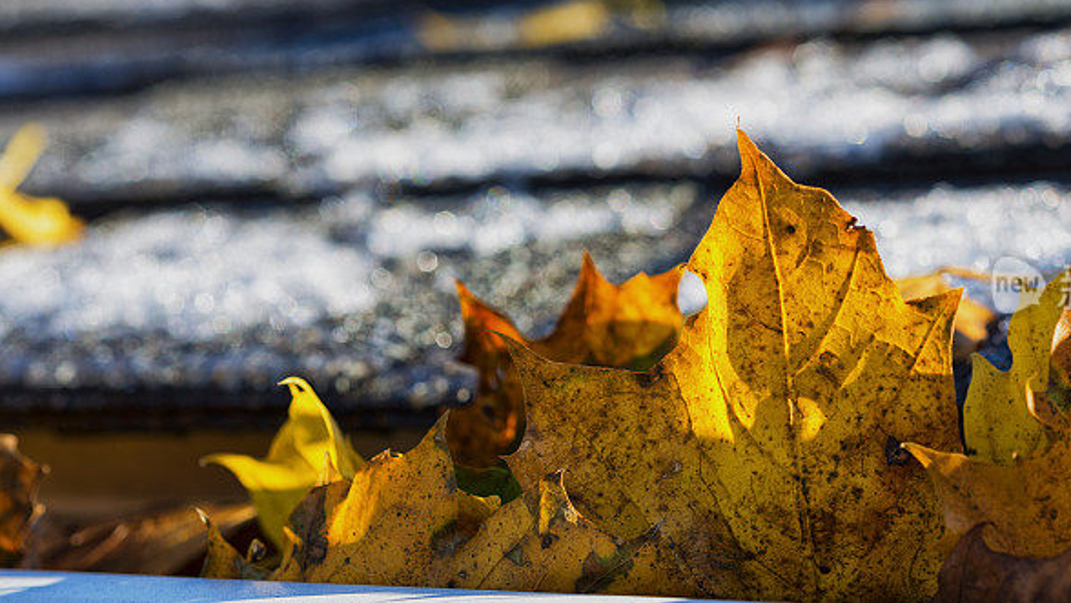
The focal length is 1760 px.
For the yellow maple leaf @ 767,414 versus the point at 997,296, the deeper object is the point at 997,296.
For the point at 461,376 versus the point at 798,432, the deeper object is the point at 461,376.
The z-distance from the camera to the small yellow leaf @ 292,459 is 27.2 centimeters.
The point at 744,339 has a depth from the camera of 24.5 centimeters.
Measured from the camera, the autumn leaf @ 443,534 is 24.9 centimeters away.
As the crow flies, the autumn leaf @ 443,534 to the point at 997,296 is 10.2 centimeters.
